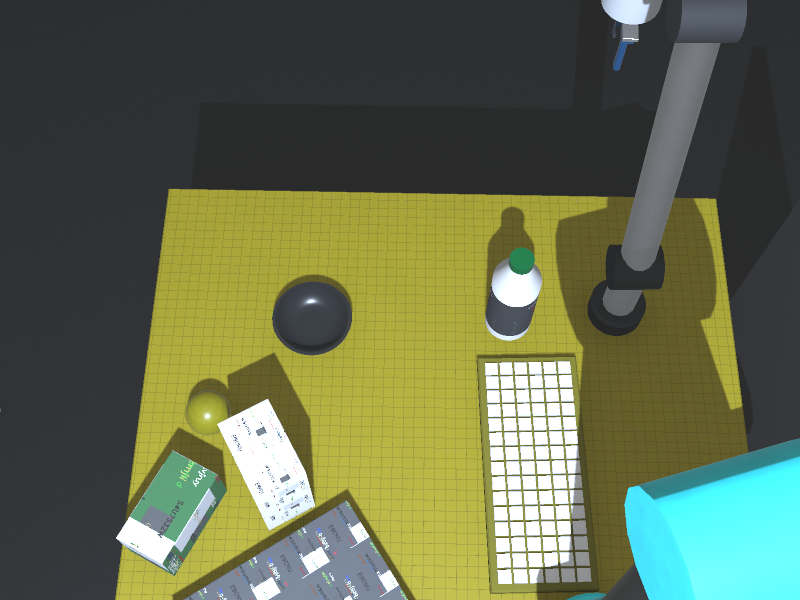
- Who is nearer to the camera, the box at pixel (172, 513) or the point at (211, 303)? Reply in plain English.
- Between the point at (211, 303) and the box at pixel (172, 513), the nearer to the camera turns out to be the box at pixel (172, 513).
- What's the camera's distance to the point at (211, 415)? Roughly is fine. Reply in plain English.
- From where the picture was taken, the point at (211, 415) is about 1.3 metres away.
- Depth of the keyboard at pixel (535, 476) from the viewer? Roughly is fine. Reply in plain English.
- The depth of the keyboard at pixel (535, 476) is 1.3 metres.
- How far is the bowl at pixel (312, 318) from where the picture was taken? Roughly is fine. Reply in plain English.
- The distance from the camera to the bowl at pixel (312, 318) is 1.4 metres.
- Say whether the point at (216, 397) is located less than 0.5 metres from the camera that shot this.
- Nope
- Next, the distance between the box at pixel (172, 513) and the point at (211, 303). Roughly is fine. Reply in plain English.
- The estimated distance from the point at (211, 303) to the box at pixel (172, 513) is 0.3 metres.
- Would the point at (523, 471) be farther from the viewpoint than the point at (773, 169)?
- Nope
